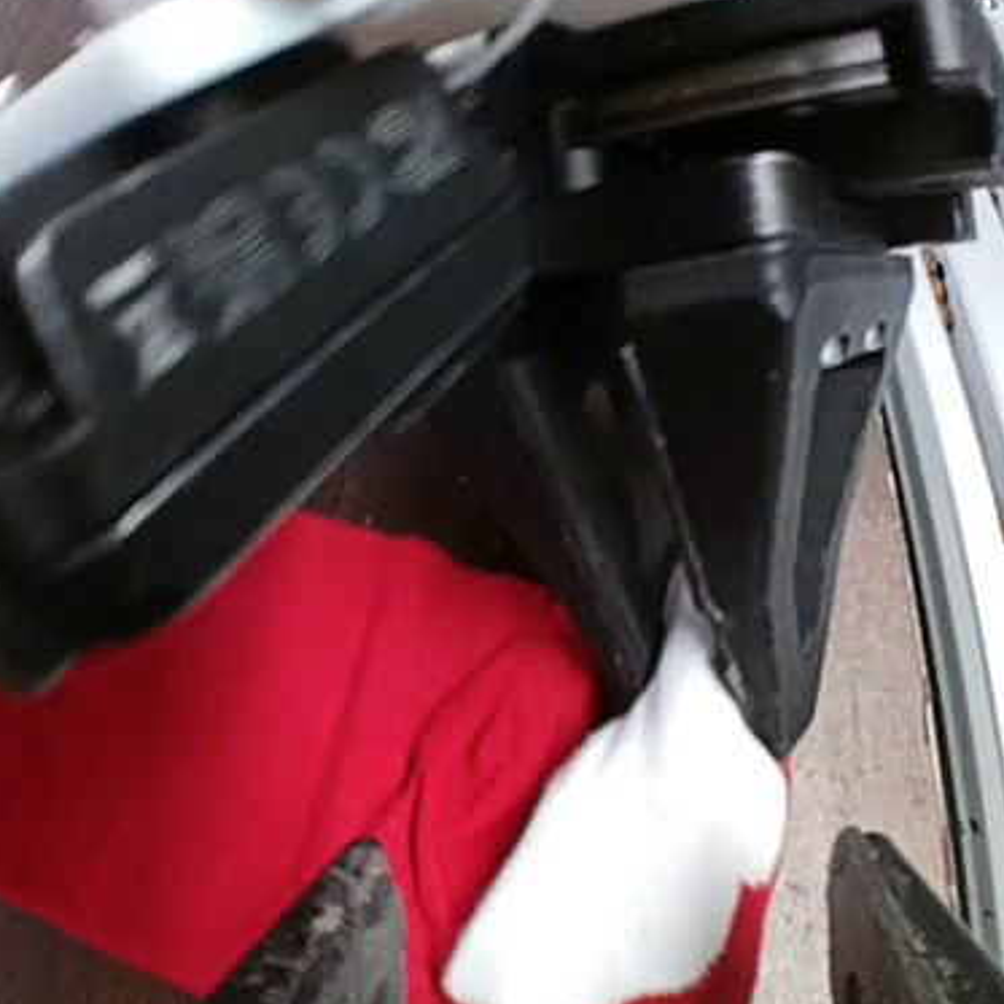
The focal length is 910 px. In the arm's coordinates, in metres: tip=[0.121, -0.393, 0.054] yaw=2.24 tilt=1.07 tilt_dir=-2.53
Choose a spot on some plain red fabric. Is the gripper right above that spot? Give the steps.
Plain red fabric: pixel (375, 687)
Spot straight below the gripper: (603, 894)
Error right in the image ≈ -0.037 m
Error up in the image ≈ 0.034 m
Image right, in the arm's axes = (cos(yaw), sin(yaw)) = (cos(2.24), sin(2.24)) = (-0.620, 0.784)
Image up, in the arm's axes = (-sin(yaw), cos(yaw)) = (-0.784, -0.620)
Move = error right × image right + error up × image up = -0.037 × (-0.620, 0.784) + 0.034 × (-0.784, -0.620) = (-0.004, -0.050) m
New position = tip + move = (0.121, -0.393) + (-0.004, -0.050) = (0.117, -0.443) m
Distance to move = √((-0.004)² + (-0.050)²) = 0.050 m
Lined up (within 0.02 m)? 0.050 ≥ 0.02, so no
